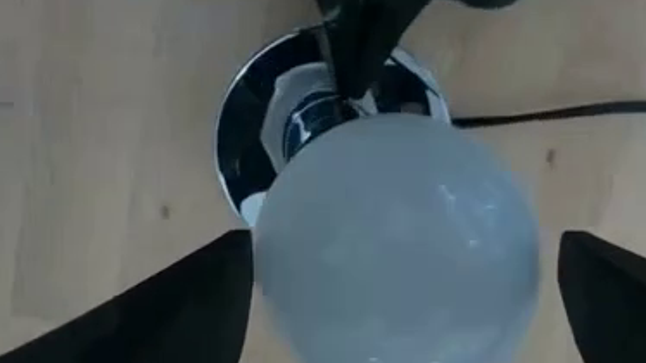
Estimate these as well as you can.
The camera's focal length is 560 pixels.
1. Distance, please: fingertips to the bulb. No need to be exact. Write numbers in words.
One centimetre.
